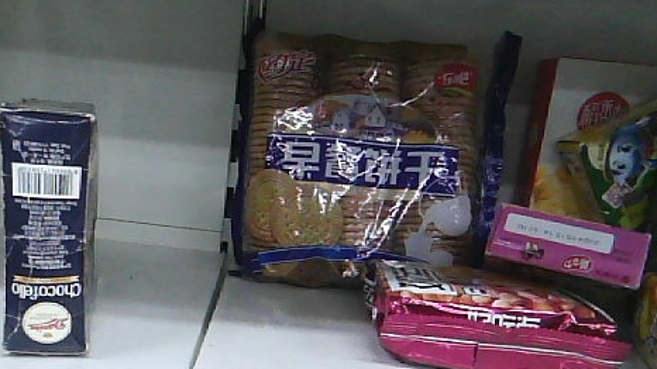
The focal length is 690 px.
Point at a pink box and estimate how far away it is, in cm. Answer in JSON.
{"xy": [581, 248], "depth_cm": 41.2}
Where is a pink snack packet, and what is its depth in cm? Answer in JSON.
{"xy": [458, 319], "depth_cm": 36.1}
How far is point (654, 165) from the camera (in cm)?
48.7
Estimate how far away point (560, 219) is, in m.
0.416
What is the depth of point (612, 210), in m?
0.497
